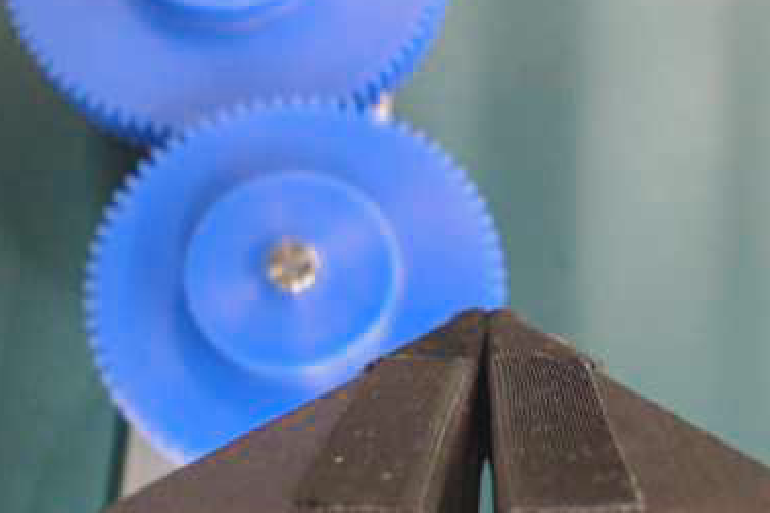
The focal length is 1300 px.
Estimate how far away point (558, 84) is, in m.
0.424
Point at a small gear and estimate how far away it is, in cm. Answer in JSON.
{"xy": [295, 238], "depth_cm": 30.4}
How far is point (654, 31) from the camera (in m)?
0.437
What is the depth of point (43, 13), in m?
0.353
